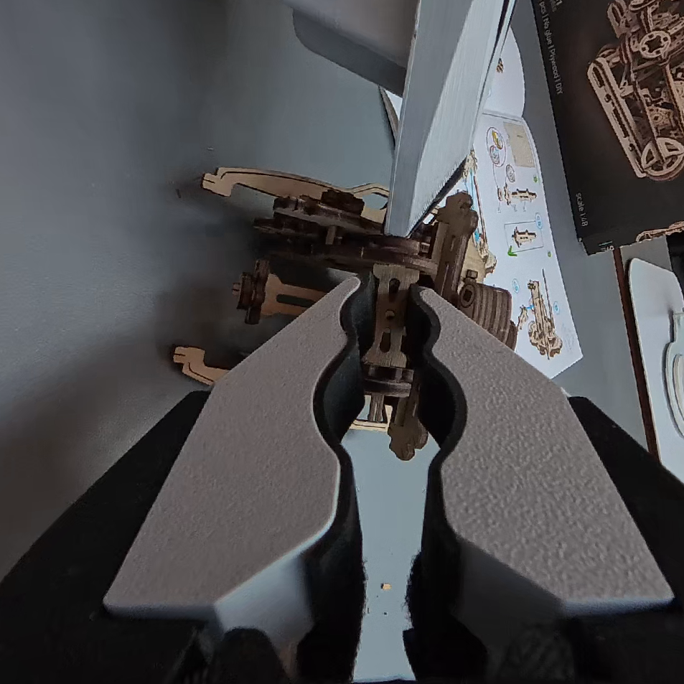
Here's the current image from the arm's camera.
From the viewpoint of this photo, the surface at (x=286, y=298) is 15.9 cm away.
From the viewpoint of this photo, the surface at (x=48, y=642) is 6.5 cm away.
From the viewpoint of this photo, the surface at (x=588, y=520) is 7.1 cm away.
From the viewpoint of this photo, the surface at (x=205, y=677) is 6.3 cm away.
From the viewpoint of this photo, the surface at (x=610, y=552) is 6.7 cm away.
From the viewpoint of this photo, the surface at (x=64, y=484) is 13.5 cm away.
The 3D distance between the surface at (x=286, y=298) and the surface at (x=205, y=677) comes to 10.6 cm.
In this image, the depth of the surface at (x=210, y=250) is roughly 17.0 cm.
